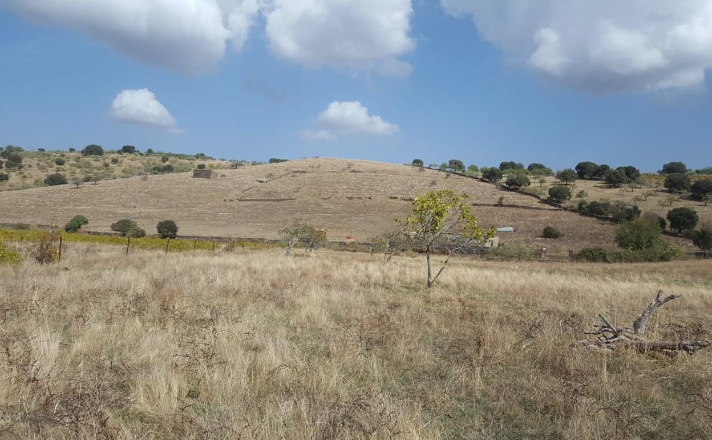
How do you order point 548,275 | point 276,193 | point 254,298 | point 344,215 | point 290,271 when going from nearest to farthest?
1. point 254,298
2. point 290,271
3. point 548,275
4. point 344,215
5. point 276,193

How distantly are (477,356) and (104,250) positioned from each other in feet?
83.5

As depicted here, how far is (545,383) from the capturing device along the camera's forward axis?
4.88 m

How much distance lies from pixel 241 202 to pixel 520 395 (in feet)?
231

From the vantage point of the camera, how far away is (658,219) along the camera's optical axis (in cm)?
5806

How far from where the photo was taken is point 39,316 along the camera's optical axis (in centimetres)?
693

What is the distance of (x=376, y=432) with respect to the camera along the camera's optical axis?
343 cm

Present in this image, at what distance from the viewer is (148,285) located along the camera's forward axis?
35.5 ft

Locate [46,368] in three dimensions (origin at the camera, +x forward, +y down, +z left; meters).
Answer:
(4.71, 1.65, 3.45)

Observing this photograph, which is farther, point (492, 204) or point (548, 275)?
point (492, 204)

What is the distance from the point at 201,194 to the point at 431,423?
76.7 metres

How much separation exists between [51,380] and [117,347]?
1450mm

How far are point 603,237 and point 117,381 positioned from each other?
6052cm

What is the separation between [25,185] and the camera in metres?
75.2

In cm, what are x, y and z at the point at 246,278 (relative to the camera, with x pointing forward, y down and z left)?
(1334, 185, 345)

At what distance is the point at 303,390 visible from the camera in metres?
4.43

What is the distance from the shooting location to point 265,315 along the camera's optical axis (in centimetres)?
811

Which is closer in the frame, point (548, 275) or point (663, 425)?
point (663, 425)

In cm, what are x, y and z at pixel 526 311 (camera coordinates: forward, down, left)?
(1002, 216, -404)

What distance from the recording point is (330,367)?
504 cm

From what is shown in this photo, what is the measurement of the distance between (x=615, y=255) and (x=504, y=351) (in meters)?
36.4

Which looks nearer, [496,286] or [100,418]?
[100,418]

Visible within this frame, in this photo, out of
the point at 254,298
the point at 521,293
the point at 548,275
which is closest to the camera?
the point at 254,298
